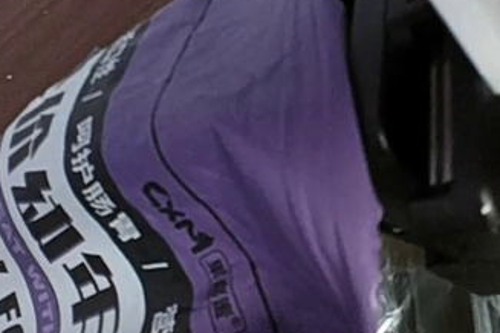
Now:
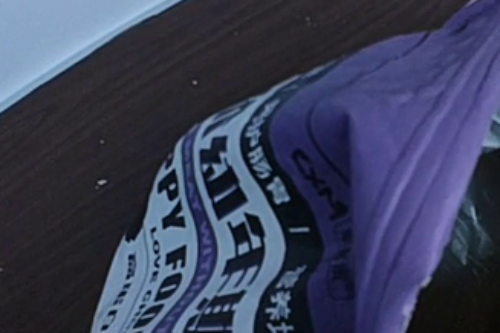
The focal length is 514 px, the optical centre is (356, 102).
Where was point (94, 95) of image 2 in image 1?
out of view
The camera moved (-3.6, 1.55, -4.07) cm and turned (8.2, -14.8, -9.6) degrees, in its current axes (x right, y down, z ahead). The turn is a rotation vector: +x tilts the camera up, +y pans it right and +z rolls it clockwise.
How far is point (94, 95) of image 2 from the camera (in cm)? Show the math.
In image 1: out of view, so can't triangulate
Depth ≈ 49.4 cm
